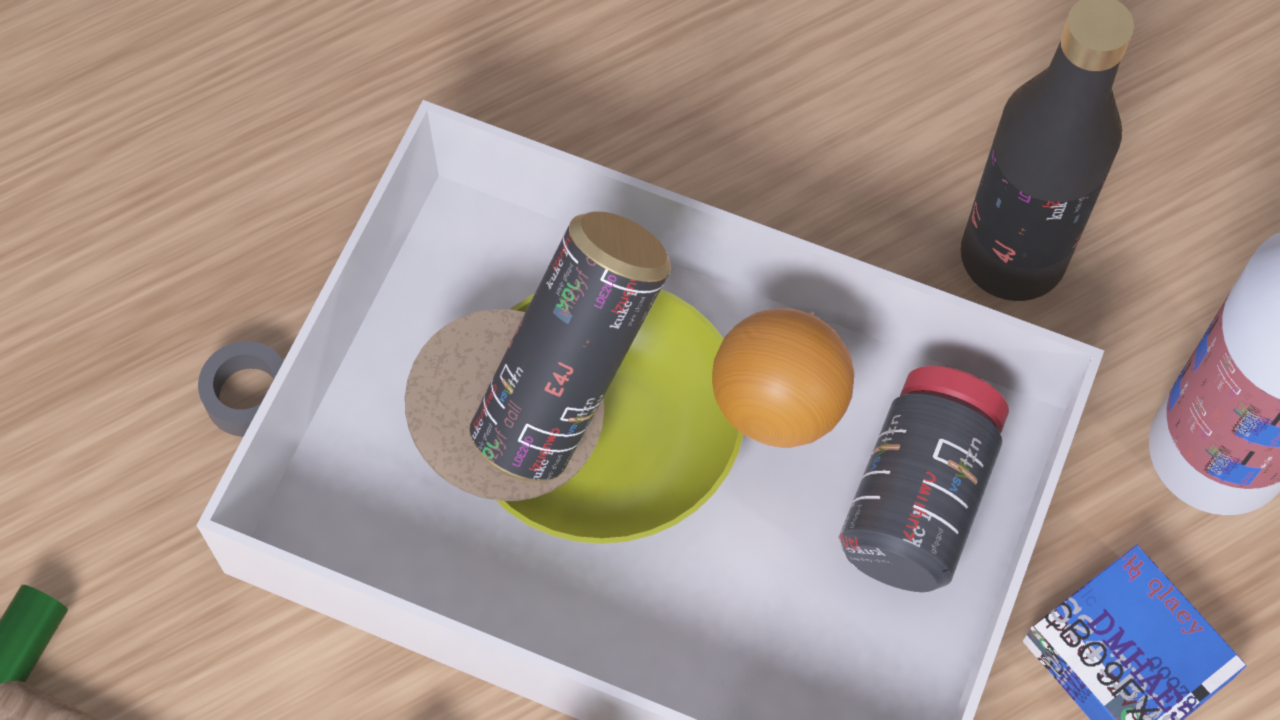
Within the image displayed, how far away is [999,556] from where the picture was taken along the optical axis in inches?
42.23

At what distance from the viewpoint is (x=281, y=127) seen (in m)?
1.178

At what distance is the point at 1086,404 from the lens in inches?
43.73

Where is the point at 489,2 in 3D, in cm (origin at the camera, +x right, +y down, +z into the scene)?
(-8.9, -21.1, 121.3)

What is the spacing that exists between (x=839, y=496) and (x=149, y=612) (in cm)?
36.4

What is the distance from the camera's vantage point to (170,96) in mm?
1186

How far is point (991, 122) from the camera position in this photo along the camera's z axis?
118.2cm

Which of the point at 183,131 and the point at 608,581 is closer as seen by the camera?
the point at 608,581

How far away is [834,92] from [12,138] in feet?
1.547

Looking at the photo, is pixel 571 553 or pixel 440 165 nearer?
pixel 571 553

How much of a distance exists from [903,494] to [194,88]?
47.8 cm

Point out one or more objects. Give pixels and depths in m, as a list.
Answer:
- can [569,345]: 0.977 m
- box [1133,646]: 1.026 m

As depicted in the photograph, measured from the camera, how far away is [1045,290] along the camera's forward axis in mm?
1131

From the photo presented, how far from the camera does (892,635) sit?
1.055 metres

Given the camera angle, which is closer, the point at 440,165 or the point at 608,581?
the point at 608,581

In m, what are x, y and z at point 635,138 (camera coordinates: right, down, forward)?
(-0.003, -0.127, 1.176)

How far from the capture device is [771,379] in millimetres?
1008

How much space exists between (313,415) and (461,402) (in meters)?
0.094
